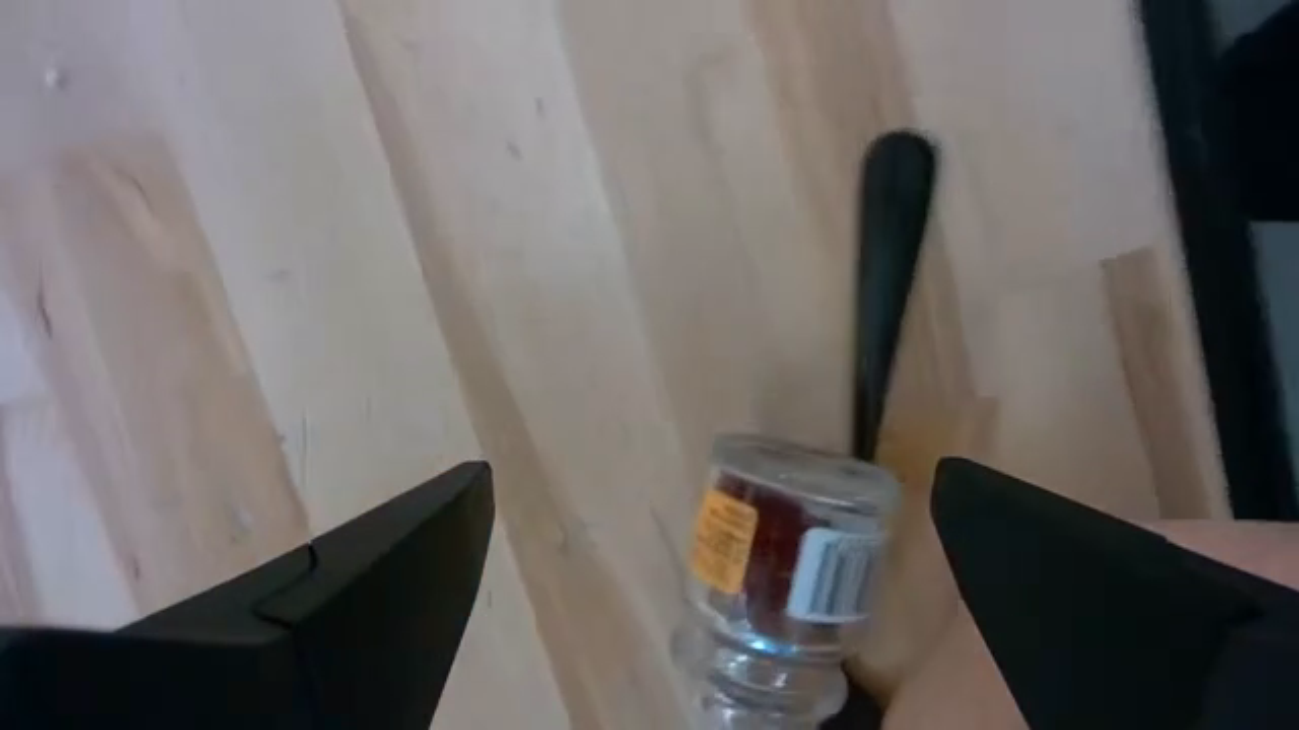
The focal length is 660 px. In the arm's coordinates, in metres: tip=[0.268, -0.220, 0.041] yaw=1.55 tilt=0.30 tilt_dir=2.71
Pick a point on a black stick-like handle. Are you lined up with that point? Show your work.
Black stick-like handle: pixel (890, 264)
Spot straight below the gripper: (671, 432)
Offset right in the image ≈ 0.054 m
Offset up in the image ≈ 0.040 m
Image right, in the arm's axes = (cos(yaw), sin(yaw)) = (cos(1.55), sin(1.55)) = (0.021, 1.000)
Image up, in the arm's axes = (-sin(yaw), cos(yaw)) = (-1.000, 0.021)
Move = offset right × image right + offset up × image up = 0.054 × (0.021, 1.000) + 0.040 × (-1.000, 0.021) = (-0.039, 0.055) m
New position = tip + move = (0.268, -0.220) + (-0.039, 0.055) = (0.229, -0.165) m
Length of the move = √((-0.039)² + 0.055²) = 0.067 m
Lined up (within 0.02 m)? 0.067 ≥ 0.02, so no
